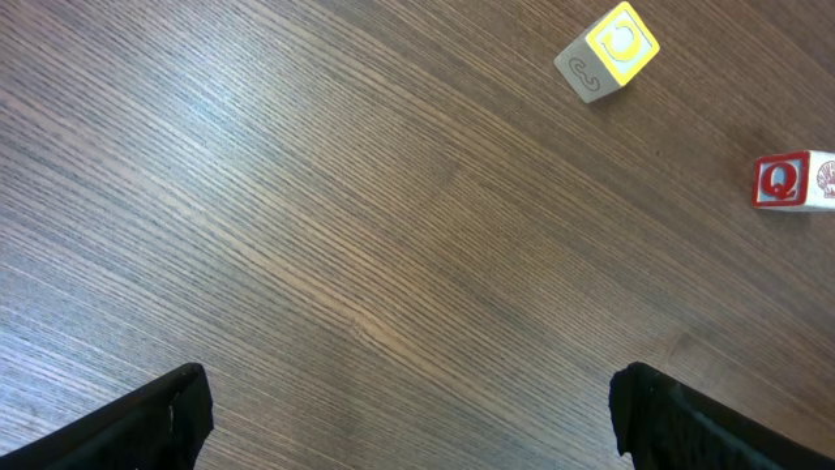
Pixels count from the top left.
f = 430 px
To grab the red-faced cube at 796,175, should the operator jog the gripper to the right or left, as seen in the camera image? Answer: right
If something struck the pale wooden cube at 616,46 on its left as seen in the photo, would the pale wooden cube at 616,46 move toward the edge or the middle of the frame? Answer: the edge
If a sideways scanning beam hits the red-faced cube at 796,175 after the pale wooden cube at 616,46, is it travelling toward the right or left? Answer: right
